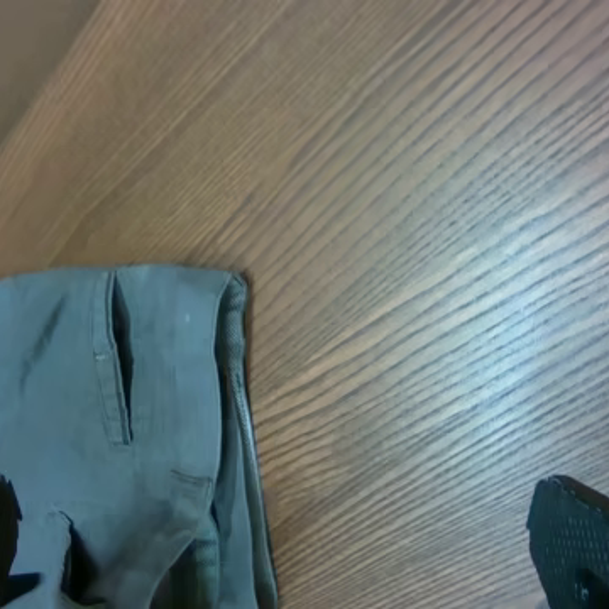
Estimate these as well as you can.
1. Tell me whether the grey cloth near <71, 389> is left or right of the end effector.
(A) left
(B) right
A
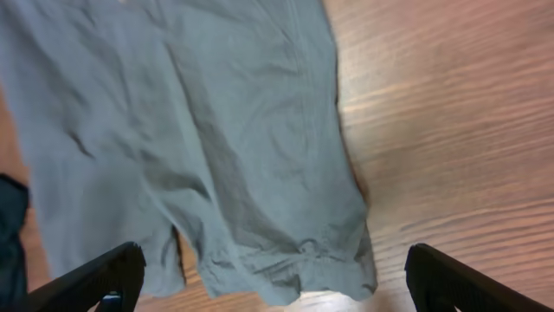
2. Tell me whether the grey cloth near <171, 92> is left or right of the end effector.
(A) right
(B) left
B
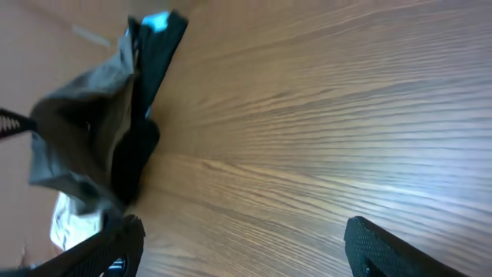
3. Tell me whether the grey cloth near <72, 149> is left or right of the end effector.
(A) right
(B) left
B
